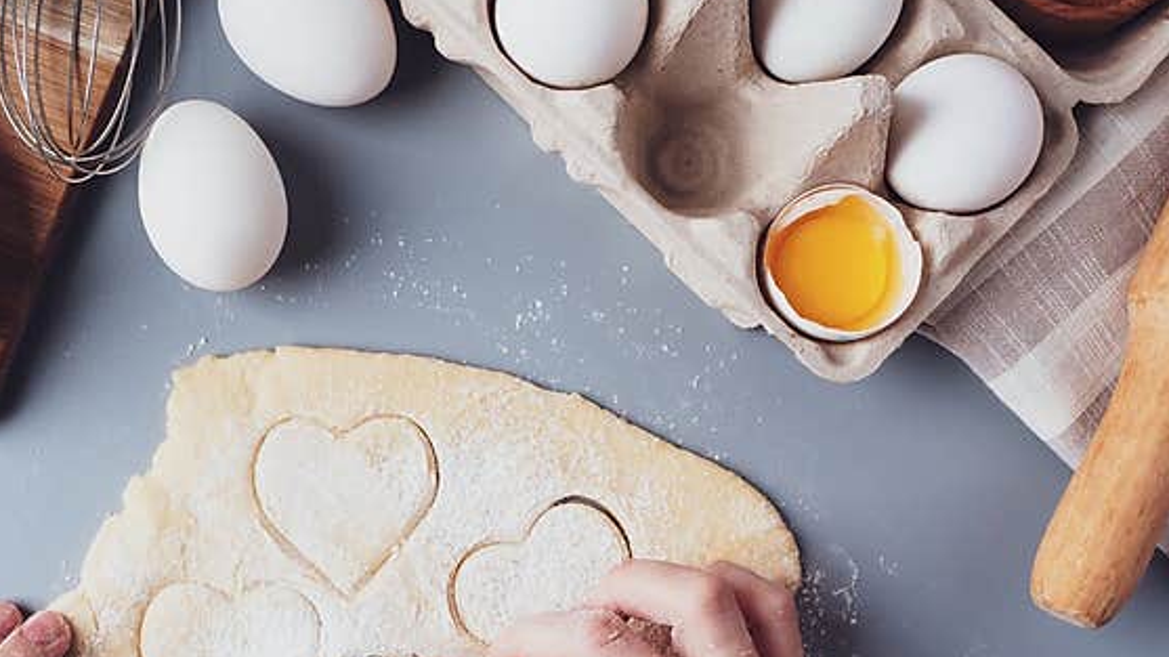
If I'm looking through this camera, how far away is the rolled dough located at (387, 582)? Approximately 59.6 cm.
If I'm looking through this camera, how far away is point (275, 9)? Approximately 55.0 cm.
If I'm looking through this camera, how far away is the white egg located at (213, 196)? Approximately 55.9 cm.
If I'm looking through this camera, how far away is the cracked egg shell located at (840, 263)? Approximately 55.3 cm.
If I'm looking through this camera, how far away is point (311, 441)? Approximately 59.7 cm.
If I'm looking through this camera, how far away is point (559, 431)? Approximately 59.4 cm.
